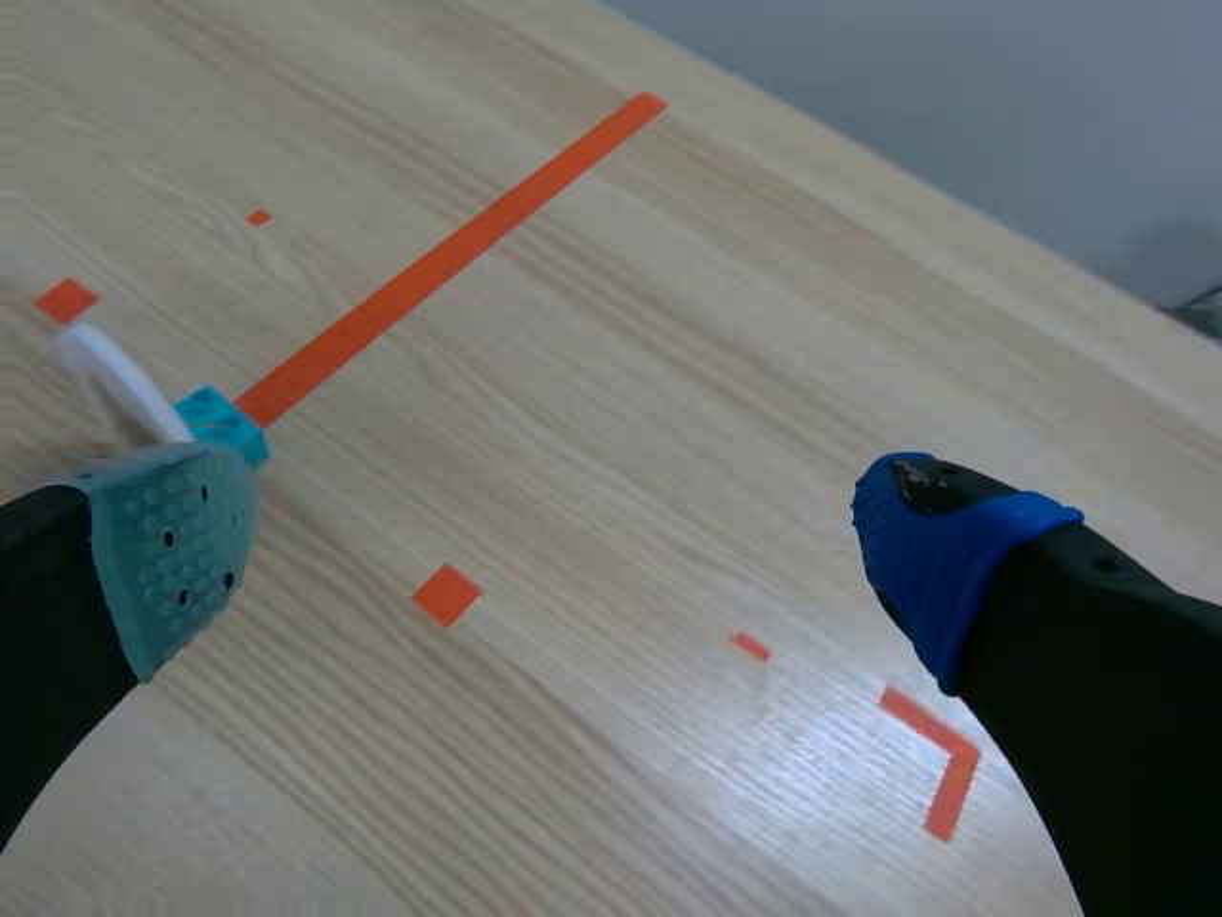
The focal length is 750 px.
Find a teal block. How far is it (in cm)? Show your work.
Position in the image: (224, 425)
Edges: (187, 396), (262, 463)
Size in pixels = sqrt((262 - 187)^2 + (463 - 396)^2) = 101 px
True size ≈ 3.9 cm
Distance from the camera = focal length * true size / size in pixels = 750 * 3.9 / 101 = 29.0 cm
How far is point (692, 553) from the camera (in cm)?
31.2
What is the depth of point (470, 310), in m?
0.354
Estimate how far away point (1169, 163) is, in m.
1.135
